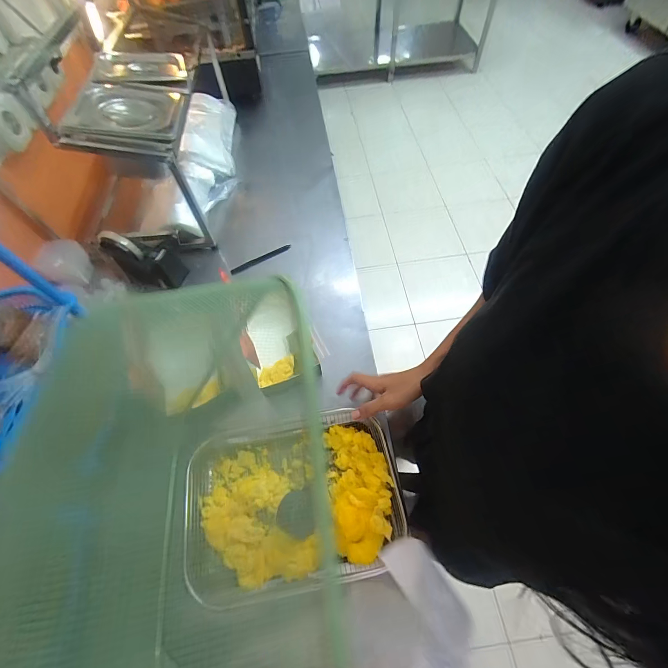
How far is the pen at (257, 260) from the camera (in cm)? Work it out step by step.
Edges: (230, 273), (290, 245)
Actual span across the line of sight ≈ 15.4 cm
Span in pixels = √((290 − 230)² + (273 − 245)²) = 66 px
Focal length ≈ 320 px
Distance from the camera = focal length × actual span ÷ span in pixels = 320 × 15.4 ÷ 66 = 74.7 cm
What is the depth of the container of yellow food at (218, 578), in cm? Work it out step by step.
Edges: (183, 539), (401, 491)
Actual span across the line of sight ≈ 32.4 cm
Span in pixels = √((401 − 183)² + (539 − 491)²) = 223 px
Distance from the camera = focal length × actual span ÷ span in pixels = 320 × 32.4 ÷ 223 = 46.5 cm
